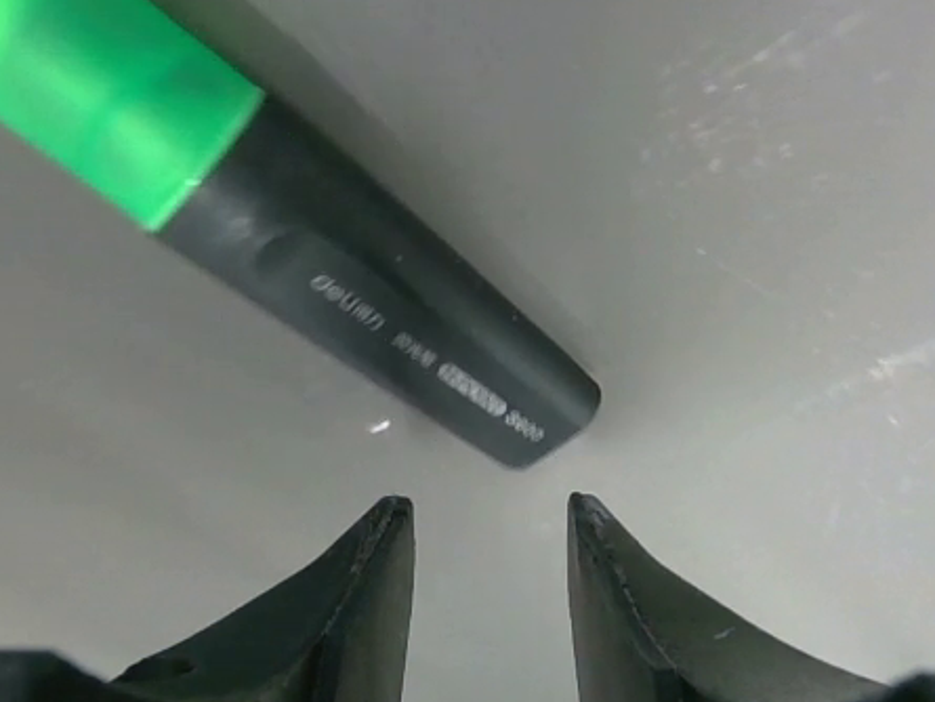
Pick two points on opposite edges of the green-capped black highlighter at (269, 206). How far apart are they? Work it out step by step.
Real size: about 2.5 cm
Opposite edges: (218, 277), (322, 134)
Apparent size = sqrt((322 - 218)^2 + (277 - 134)^2) = 177 px
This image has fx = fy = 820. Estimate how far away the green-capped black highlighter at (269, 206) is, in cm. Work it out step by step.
Distance = focal length * real size / apparent size = 820 * 2.5 / 177 = 11.6 cm
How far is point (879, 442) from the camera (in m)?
0.157
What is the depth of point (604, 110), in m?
0.116
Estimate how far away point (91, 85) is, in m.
0.099
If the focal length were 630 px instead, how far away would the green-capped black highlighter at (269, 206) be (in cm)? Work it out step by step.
Distance = focal length * real size / apparent size = 630 * 2.5 / 177 = 8.9 cm
